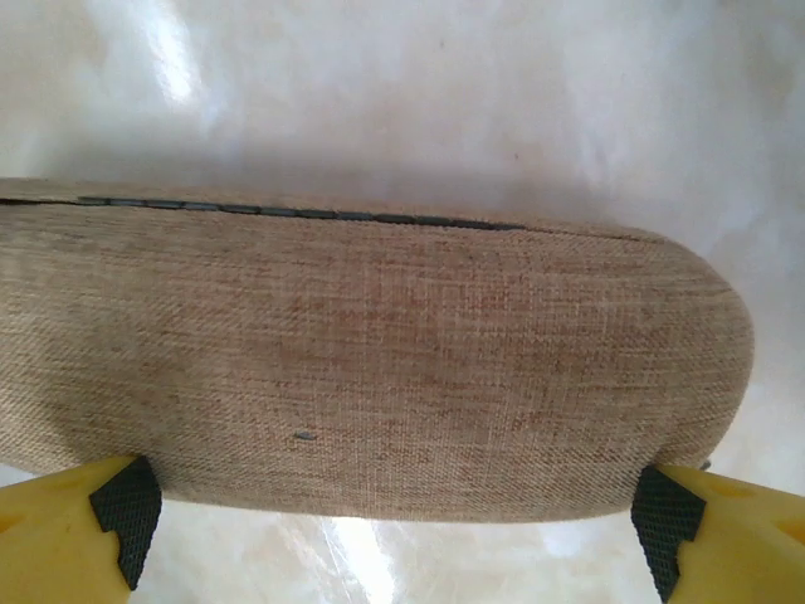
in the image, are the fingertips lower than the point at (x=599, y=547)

no

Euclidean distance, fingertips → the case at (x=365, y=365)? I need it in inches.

1.1in

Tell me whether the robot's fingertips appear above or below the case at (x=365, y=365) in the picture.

below

